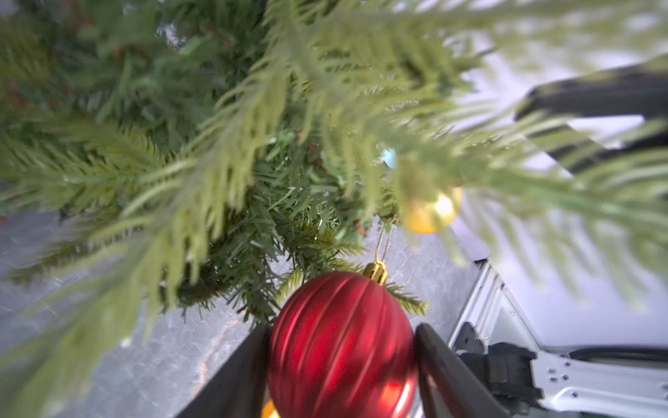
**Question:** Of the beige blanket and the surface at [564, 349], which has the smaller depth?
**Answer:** I don't see the beige blanket anywhere in the frame.

